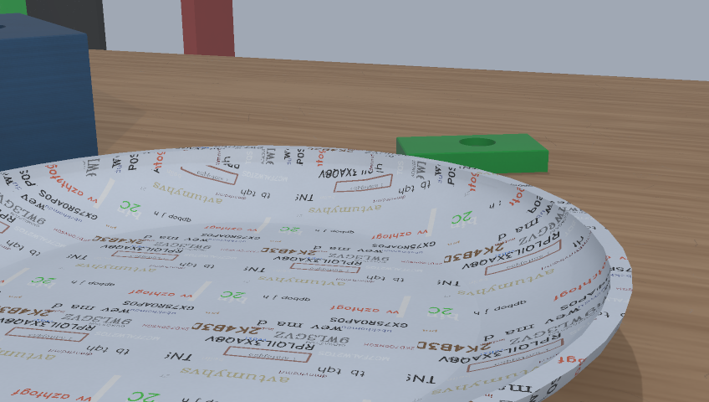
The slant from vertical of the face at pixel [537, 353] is 64°.
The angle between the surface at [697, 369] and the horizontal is 0°.
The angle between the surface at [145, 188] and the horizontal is 30°.
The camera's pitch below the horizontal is 17°.
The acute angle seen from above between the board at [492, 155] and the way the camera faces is 85°.
